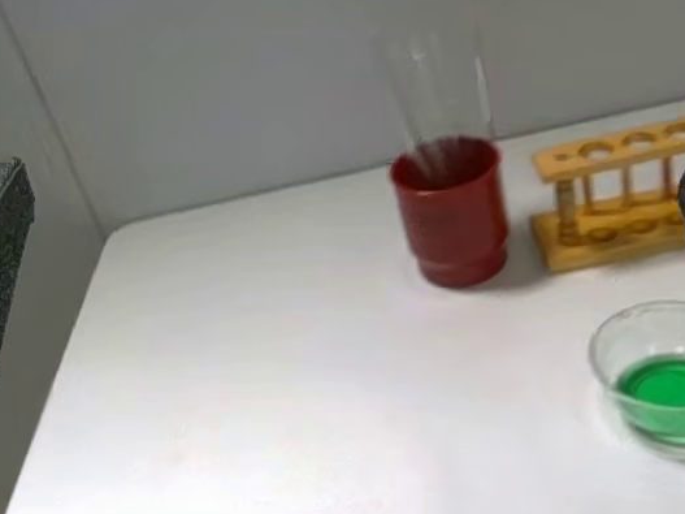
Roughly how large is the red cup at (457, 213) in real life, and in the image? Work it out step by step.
Actual span ≈ 10.0 cm
Edge pixels: (441, 154), (476, 283)
Span in the image = √((476 − 441)² + (283 − 154)²) = 134 px
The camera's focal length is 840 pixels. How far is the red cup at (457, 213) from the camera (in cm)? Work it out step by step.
Distance = focal length × actual span ÷ span in the image = 840 × 10.0 ÷ 134 = 62.7 cm
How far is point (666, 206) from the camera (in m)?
0.61
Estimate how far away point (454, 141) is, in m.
0.63
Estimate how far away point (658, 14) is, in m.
0.73
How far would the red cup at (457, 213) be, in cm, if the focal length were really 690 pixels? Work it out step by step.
Distance = focal length × actual span ÷ span in the image = 690 × 10.0 ÷ 134 = 51.5 cm
